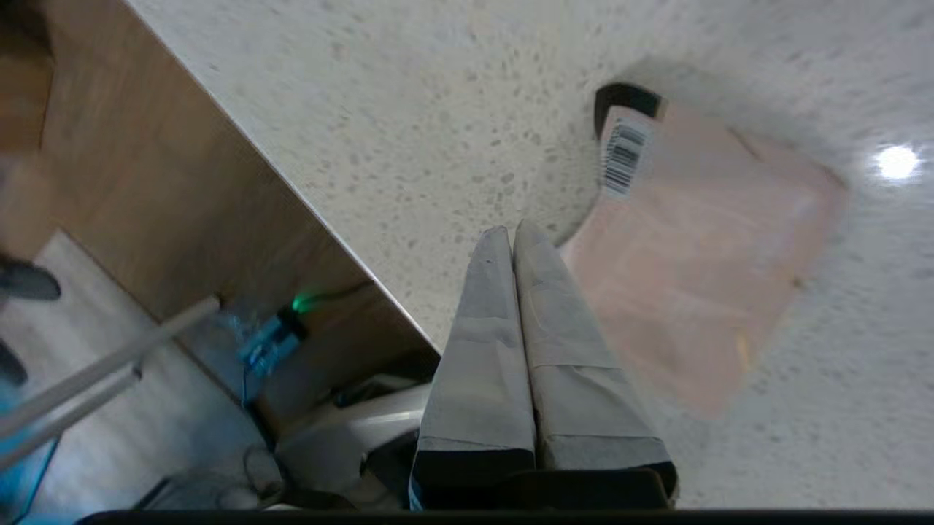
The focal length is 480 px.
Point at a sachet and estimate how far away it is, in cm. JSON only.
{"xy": [700, 247], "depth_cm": 17.0}
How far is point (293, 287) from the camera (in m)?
1.144
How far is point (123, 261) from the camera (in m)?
1.282
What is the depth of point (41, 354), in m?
1.520
